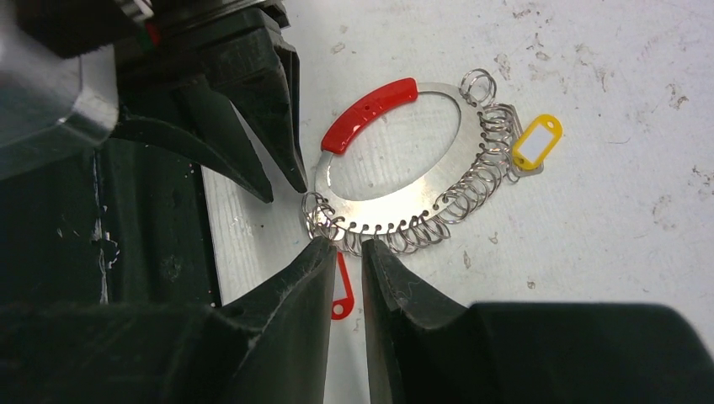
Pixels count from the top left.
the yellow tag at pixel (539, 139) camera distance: 10.1 inches
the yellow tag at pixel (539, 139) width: 0.9 inches
